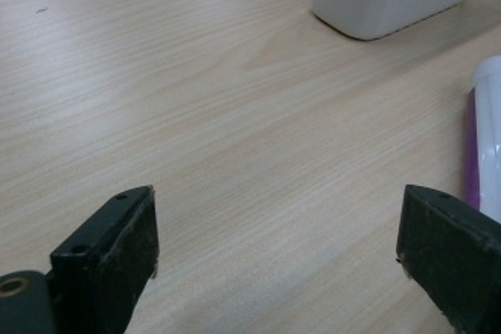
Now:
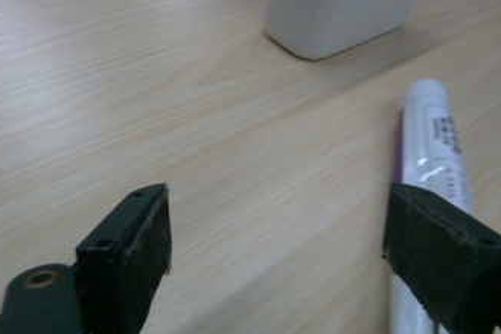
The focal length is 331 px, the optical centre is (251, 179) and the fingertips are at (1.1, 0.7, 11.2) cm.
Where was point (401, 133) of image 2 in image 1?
[474, 116]
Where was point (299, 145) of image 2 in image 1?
[356, 130]
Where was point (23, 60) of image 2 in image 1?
[71, 47]
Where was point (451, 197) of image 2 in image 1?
out of view
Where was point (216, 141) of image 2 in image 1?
[267, 125]
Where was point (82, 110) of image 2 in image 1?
[130, 95]
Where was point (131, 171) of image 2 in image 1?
[178, 158]
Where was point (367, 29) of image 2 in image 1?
[428, 4]
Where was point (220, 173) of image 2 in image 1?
[272, 159]
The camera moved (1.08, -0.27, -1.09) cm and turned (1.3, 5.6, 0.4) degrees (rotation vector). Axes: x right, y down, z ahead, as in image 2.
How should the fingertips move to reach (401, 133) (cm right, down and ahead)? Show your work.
In image 1: (474, 116)
Lens distortion: small
Corrected for the turn = (474, 116) rotated by (-1.3, -5.6, -0.4) degrees = (429, 126)
Shift in x = 429 - 401 = 28 px
Pixels from centre = 429 - 251 = 178 px
Depth = (focal length * move right - pixels from centre * move ahead) / shift = (331 * 1.08 - 178 * (-1.09)) / 28 = (357.48 - (-194.02)) / 28 = 551.5 / 28 = 19.7 cm
Right of the camera = (x - centre x) * depth / focal length = (401 - 251) * 19.7 / 331 = 8.9 cm
Down from the camera = (y - centre y) * depth / focal length = (133 - 179) * 19.7 / 331 = -2.7 cm
Offset = (right, down, depth) - fingertips = (8.9, -2.7, 19.7) - (1.1, 0.7, 11.2) = (7.8, -3.4, 8.5) cm
Between the fingers? no
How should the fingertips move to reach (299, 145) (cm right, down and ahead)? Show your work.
In image 1: (356, 130)
Lens distortion: small
Corrected for the turn = (356, 130) rotated by (-1.3, -5.6, -0.4) degrees = (321, 138)
Shift in x = 321 - 299 = 22 px
Pixels from centre = 321 - 251 = 70 px
Depth = (focal length * move right - pixels from centre * move ahead) / shift = (331 * 1.08 - 70 * (-1.09)) / 22 = (357.48 - (-76.3)) / 22 = 433.78 / 22 = 19.7 cm
Right of the camera = (x - centre x) * depth / focal length = (299 - 251) * 19.7 / 331 = 2.9 cm
Down from the camera = (y - centre y) * depth / focal length = (145 - 179) * 19.7 / 331 = -2.0 cm
Offset = (right, down, depth) - fingertips = (2.9, -2.0, 19.7) - (1.1, 0.7, 11.2) = (1.8, -2.7, 8.5) cm
Between the fingers? no
